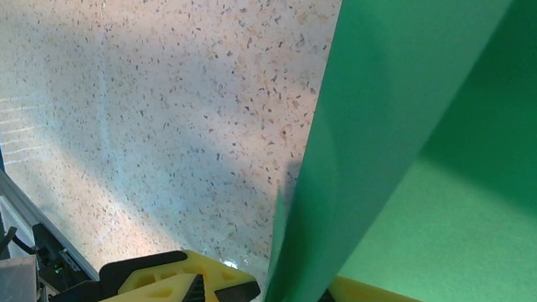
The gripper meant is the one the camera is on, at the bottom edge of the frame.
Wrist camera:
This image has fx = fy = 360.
how far from the green paper located at 426,2 are the gripper tips right now
94 mm

